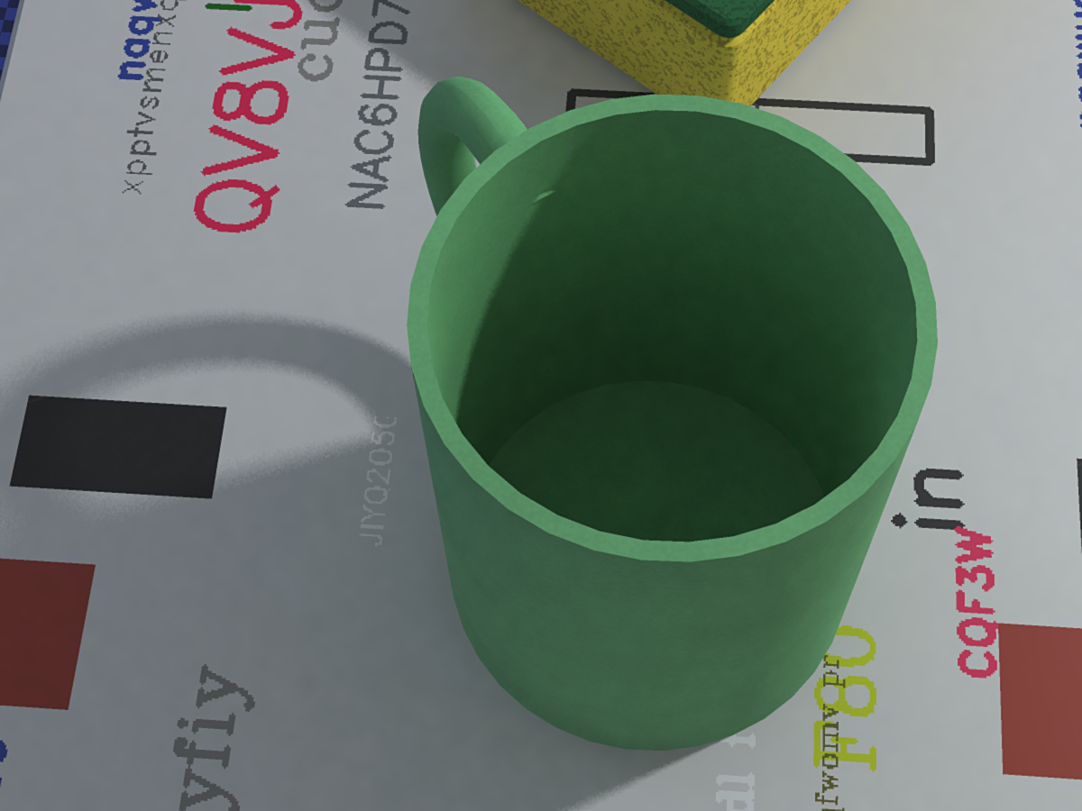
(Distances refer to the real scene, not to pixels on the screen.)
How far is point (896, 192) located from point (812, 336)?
83 millimetres

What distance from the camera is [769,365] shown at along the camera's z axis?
0.357 m

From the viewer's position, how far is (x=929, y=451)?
37.8 cm

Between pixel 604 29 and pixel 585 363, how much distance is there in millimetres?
84

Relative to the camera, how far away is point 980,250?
1.304ft

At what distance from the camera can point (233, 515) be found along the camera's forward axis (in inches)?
14.74

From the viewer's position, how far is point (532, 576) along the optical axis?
285mm

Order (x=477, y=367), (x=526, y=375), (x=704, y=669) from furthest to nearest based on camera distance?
(x=526, y=375) > (x=477, y=367) > (x=704, y=669)

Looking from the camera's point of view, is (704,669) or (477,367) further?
(477,367)

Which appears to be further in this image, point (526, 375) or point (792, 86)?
point (792, 86)

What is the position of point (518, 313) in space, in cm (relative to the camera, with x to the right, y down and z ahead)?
(-0.4, -1.7, 33.5)

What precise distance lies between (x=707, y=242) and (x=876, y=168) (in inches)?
3.65

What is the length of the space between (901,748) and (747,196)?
112 millimetres

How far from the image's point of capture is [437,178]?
347 millimetres

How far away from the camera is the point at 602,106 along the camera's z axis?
0.966ft

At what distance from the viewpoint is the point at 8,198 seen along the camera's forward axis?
408 mm

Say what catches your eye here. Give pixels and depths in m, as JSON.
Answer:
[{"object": "mug", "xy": [658, 400], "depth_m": 0.379}]

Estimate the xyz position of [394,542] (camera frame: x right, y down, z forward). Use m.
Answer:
(-0.029, 0.027, 0.371)
